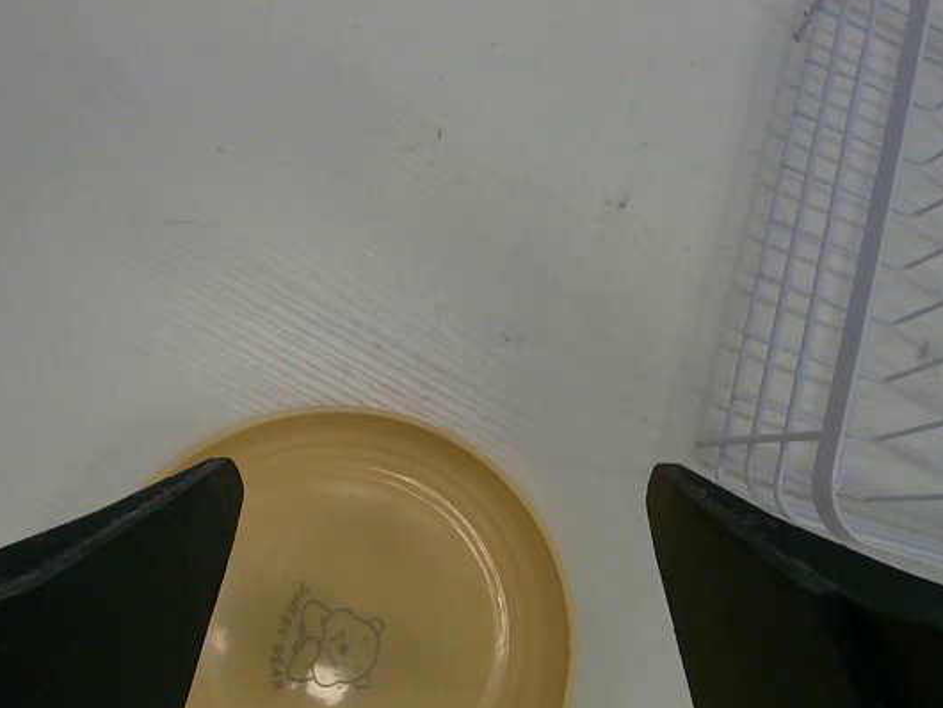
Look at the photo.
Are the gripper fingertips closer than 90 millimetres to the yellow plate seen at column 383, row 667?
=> nope
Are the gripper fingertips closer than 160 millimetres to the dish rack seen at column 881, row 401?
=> nope
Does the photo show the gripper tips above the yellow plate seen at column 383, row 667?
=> yep
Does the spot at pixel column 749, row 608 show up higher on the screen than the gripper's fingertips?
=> nope
